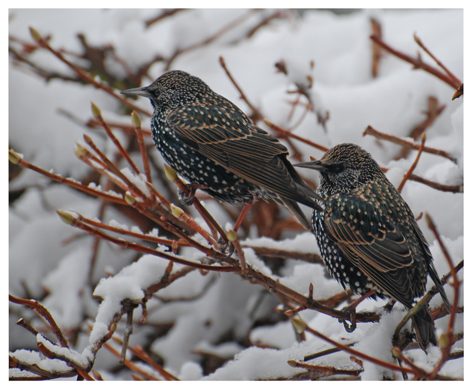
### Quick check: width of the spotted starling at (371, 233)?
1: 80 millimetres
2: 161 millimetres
1

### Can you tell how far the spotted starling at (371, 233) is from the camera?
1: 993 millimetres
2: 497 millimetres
2

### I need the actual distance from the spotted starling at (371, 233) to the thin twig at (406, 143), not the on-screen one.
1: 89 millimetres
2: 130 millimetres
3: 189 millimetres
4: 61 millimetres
1

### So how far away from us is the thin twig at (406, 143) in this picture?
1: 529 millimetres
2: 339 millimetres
1

